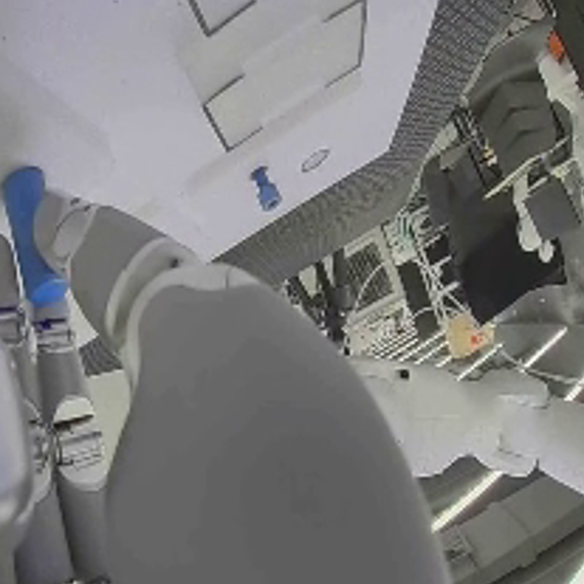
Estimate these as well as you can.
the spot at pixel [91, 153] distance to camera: 5.3 inches
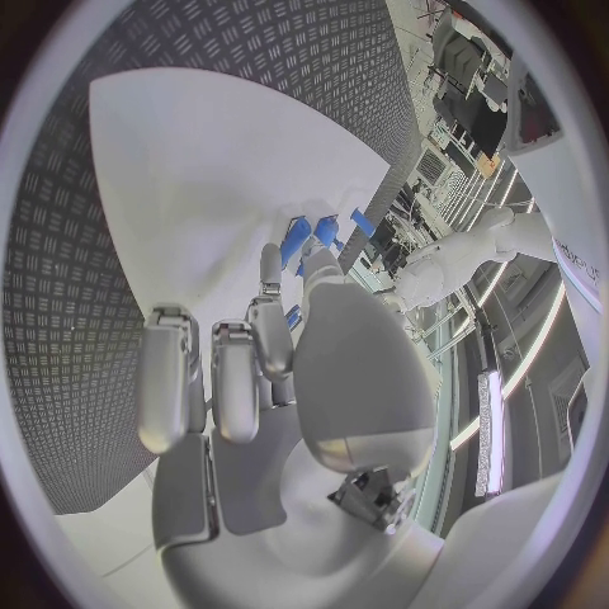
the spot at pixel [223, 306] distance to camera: 5.9 inches
